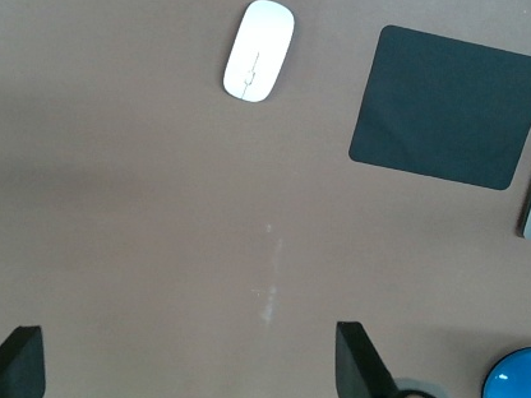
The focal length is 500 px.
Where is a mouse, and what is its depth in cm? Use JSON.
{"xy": [266, 28], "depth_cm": 54.3}
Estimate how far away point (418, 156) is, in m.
0.591
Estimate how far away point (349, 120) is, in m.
0.581
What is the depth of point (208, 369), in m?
0.659
